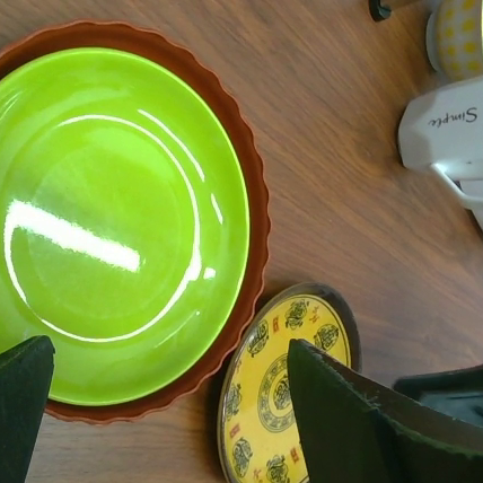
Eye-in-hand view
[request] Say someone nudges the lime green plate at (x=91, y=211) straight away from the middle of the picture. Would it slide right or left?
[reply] left
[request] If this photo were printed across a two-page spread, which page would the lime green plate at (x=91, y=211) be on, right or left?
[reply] left
